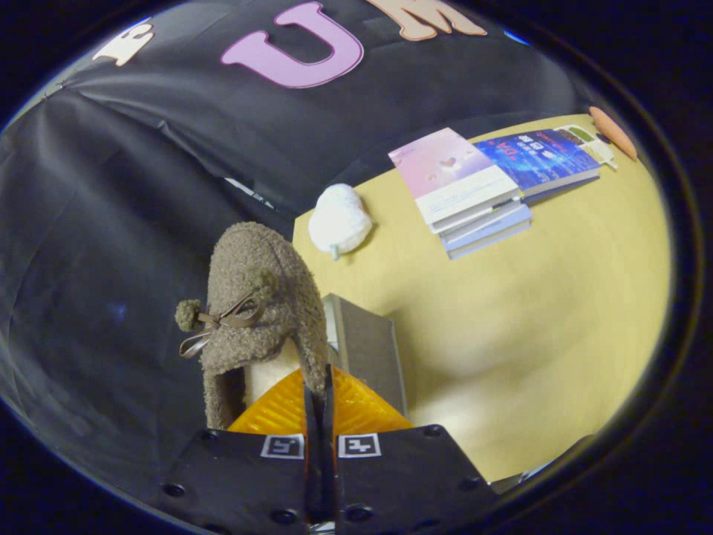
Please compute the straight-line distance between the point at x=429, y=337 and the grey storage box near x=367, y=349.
138 mm
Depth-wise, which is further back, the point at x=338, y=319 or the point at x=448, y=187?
The point at x=448, y=187
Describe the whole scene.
A black and orange gripper is at the bottom of a fisheye view, with a fuzzy brown hat-like item with a ribbon bow at its tips. Beyond it is a yellowish tabletop with a grey box-like object, a white rounded object and some books. Black sheeting with large colourful letters on it covers the background.
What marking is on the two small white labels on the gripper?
Each label has a black square marker with a blocky white pattern inside.
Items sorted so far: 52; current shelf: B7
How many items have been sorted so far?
52 items
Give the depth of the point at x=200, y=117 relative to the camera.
471 mm
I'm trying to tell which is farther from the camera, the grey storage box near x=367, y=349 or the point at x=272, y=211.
The point at x=272, y=211
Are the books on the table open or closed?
Closed
